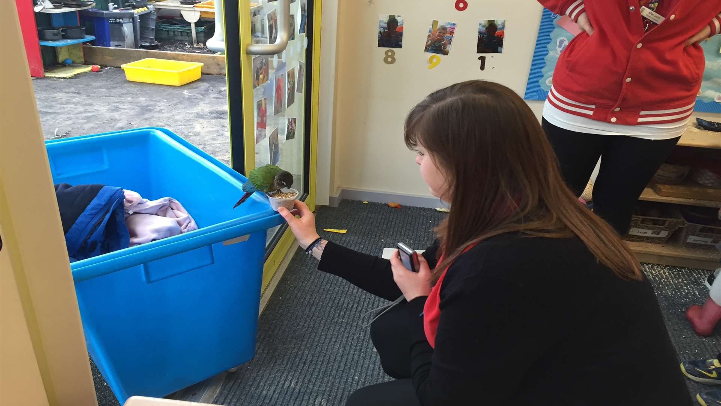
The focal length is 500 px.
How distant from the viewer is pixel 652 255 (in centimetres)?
189

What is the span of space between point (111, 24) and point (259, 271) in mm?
4203

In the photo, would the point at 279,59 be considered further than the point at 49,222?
Yes

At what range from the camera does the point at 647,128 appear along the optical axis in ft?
4.38

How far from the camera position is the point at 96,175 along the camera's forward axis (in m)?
1.35

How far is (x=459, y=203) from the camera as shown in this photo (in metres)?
0.72

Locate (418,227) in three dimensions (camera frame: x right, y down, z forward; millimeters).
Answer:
(244, 104, 2111)

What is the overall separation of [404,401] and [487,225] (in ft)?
1.12

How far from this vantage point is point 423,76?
2025mm

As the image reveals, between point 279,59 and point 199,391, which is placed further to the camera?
point 279,59

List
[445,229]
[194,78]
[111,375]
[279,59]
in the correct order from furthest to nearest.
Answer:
[194,78]
[279,59]
[111,375]
[445,229]

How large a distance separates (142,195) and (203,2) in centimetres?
399

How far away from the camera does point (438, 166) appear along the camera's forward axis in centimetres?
71

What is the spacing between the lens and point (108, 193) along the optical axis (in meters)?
1.12

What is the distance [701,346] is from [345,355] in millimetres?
1084

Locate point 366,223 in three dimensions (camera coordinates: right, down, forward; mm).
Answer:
(26, 87, 2117)

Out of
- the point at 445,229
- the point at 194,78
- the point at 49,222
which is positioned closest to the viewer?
the point at 49,222

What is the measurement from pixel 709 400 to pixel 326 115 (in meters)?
1.54

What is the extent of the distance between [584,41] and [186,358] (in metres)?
1.29

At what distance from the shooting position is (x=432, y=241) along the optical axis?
1995 millimetres

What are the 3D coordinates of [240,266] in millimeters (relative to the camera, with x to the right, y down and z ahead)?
(-260, 137, 1083)

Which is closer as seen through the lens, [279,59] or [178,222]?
[178,222]

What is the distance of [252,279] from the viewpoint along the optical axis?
1131mm
